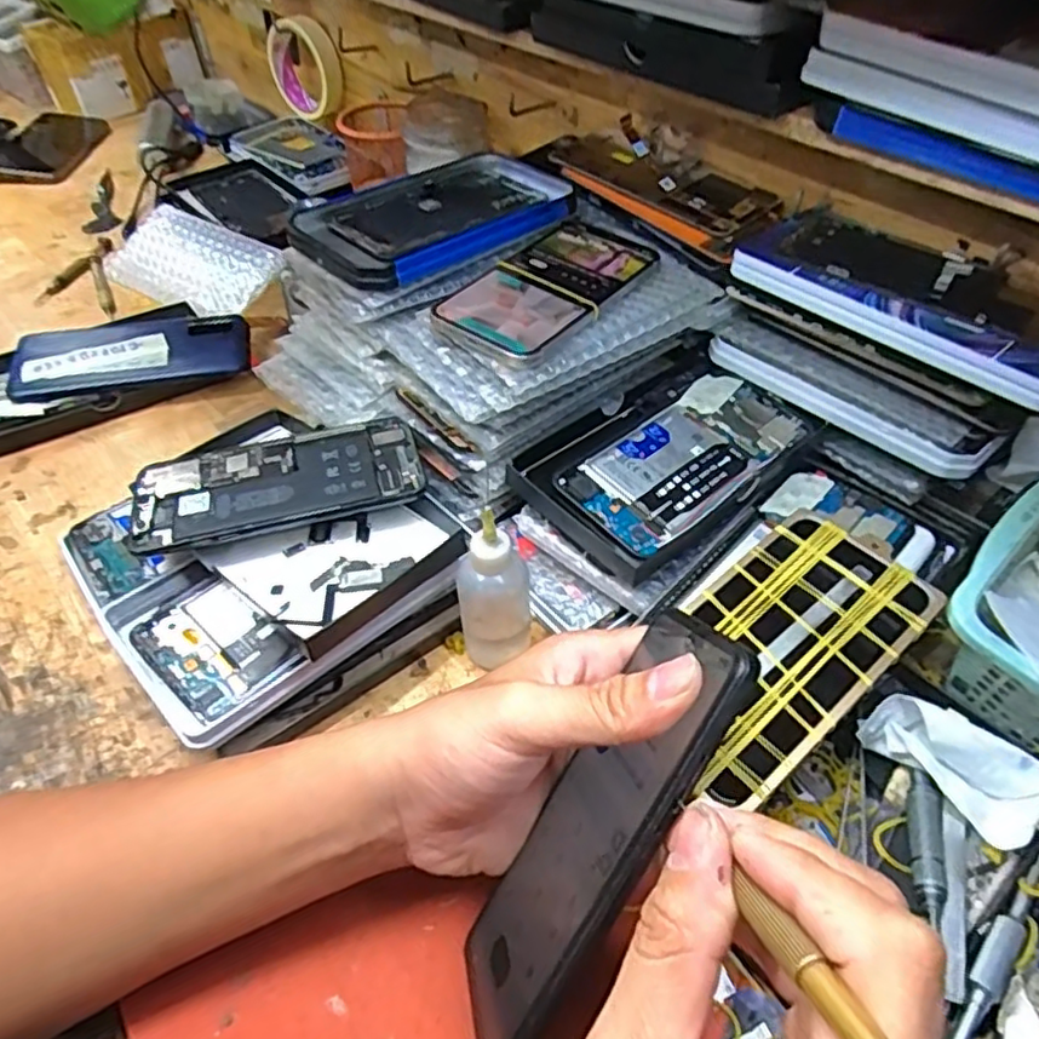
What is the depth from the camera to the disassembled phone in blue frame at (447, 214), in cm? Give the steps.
Edge pixels: (314, 263), (559, 178)
Real size parallel to the image plane ≈ 16.7 cm
Apparent size = √((559 − 314)² + (263 − 178)²) = 259 px
Focal length ≈ 730 px
Depth = focal length × real size / apparent size = 730 × 16.7 / 259 = 47.1 cm
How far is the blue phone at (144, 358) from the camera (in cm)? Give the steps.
Edge pixels: (9, 371), (250, 338)
Real size parallel to the image plane ≈ 18.6 cm
Apparent size = √((250 − 9)² + (371 − 338)²) = 243 px
Depth = focal length × real size / apparent size = 730 × 18.6 / 243 = 55.9 cm
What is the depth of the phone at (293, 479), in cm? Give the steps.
Edge pixels: (130, 519), (419, 454)
Real size parallel to the image plane ≈ 16.9 cm
Apparent size = √((419 − 130)² + (519 − 454)²) = 296 px
Depth = focal length × real size / apparent size = 730 × 16.9 / 296 = 41.7 cm
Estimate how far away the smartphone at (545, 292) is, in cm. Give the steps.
Edge pixels: (470, 343), (631, 239)
Real size parallel to the image plane ≈ 11.3 cm
Apparent size = √((631 − 470)² + (343 − 239)²) = 192 px
Depth = focal length × real size / apparent size = 730 × 11.3 / 192 = 43.0 cm
